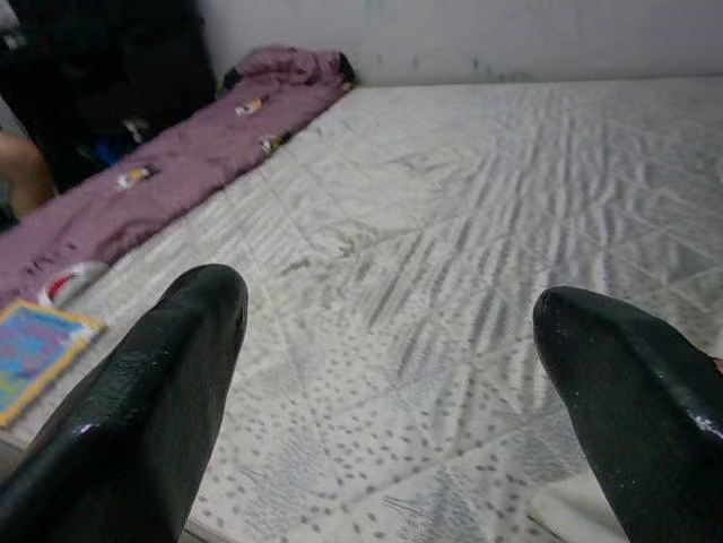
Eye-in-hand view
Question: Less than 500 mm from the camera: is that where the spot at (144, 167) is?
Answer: no

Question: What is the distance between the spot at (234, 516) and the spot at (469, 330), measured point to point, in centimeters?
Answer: 33.5 cm

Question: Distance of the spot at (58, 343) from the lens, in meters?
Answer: 0.681 m

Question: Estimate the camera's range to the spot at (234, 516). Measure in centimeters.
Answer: 43.9 cm

